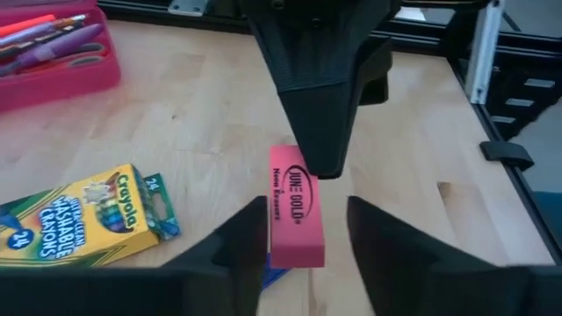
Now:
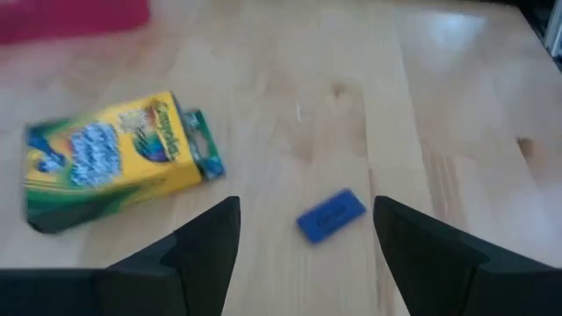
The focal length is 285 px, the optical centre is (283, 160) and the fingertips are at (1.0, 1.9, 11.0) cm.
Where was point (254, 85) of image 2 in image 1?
[209, 147]
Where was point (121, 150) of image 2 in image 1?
[86, 223]
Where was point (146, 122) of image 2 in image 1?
[108, 194]
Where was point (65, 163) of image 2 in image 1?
[34, 239]
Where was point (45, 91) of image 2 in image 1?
[17, 162]
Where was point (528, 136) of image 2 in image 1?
[447, 179]
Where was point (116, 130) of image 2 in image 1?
[81, 204]
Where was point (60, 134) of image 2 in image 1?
[30, 212]
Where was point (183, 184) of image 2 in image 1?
[142, 248]
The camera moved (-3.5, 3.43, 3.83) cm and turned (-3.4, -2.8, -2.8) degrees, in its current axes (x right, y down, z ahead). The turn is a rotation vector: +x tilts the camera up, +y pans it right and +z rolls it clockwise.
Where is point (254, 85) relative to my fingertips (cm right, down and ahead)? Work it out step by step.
Match in image 1: (209, 147)
Lens distortion: small
Without the rotation = (209, 147) rotated by (3.4, 2.8, 2.8) degrees = (224, 127)
Parallax in y = 127 - 85 = 42 px
Pixels from centre = 127 - 160 = -33 px
Depth = (focal length · move down - pixels from centre · move ahead) / parallax = (285 · 3.43 - (-33) · 3.83) / 42 = (977.55 - (-126.39)) / 42 = 1103.94 / 42 = 26.3 cm
Right of the camera = (x - centre x) · depth / focal length = (254 - 283) · 26.3 / 285 = -2.7 cm
Down from the camera = (y - centre y) · depth / focal length = (85 - 160) · 26.3 / 285 = -6.9 cm
Offset = (right, down, depth) - fingertips = (-2.7, -6.9, 26.3) - (1.0, 1.9, 11.0) = (-3.7, -8.8, 15.3) cm
Is that point where the fingertips would close? no
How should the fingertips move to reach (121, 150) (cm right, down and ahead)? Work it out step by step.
Match in image 1: (86, 223)
Lens distortion: small
Without the rotation = (86, 223) rotated by (3.4, 2.8, 2.8) degrees = (105, 195)
Parallax in y = 195 - 150 = 45 px
Pixels from centre = 195 - 160 = 35 px
Depth = (focal length · move down - pixels from centre · move ahead) / parallax = (285 · 3.43 - 35 · 3.83) / 45 = (977.55 - 134.05) / 45 = 843.5 / 45 = 18.7 cm
Right of the camera = (x - centre x) · depth / focal length = (121 - 283) · 18.7 / 285 = -10.6 cm
Down from the camera = (y - centre y) · depth / focal length = (150 - 160) · 18.7 / 285 = -0.7 cm
Offset = (right, down, depth) - fingertips = (-10.6, -0.7, 18.7) - (1.0, 1.9, 11.0) = (-11.6, -2.6, 7.7) cm
Is that point where the fingertips would close? no
